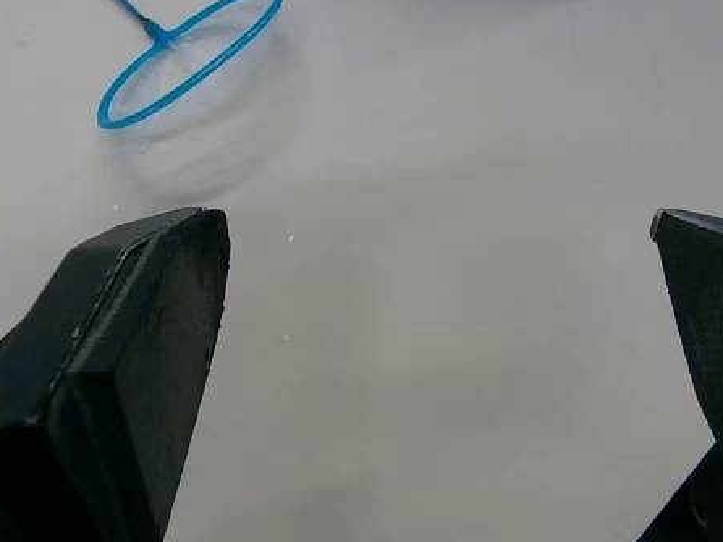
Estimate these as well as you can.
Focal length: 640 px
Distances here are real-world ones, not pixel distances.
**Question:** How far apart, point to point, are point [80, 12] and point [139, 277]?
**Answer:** 22.6 cm

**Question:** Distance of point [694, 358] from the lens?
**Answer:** 8.5 cm

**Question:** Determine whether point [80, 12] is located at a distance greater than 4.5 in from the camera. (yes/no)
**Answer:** Yes

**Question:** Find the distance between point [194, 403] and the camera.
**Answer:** 8.4 cm

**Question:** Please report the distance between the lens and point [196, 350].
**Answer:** 8.5 cm

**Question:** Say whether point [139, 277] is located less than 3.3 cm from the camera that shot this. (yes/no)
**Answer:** No

